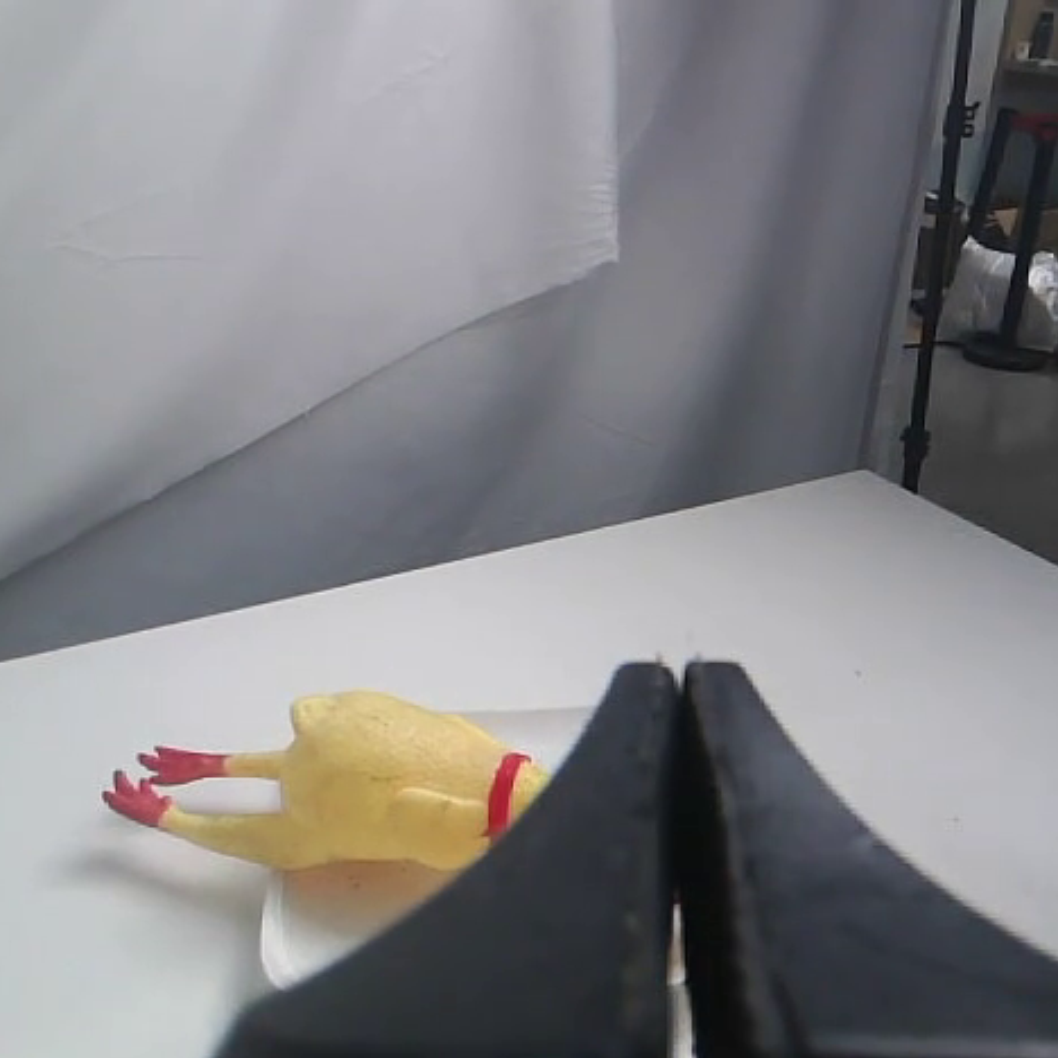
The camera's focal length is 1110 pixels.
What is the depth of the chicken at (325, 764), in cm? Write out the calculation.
Actual size ≈ 8.1 cm
Edge pixels: (325, 697), (325, 862)
Size in pixels = 862 − 697 = 165 px
Distance = focal length × actual size / size in pixels = 1110 × 8.1 / 165 = 54.5 cm
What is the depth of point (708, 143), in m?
1.183
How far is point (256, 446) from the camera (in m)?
1.035
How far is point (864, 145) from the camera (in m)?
1.315
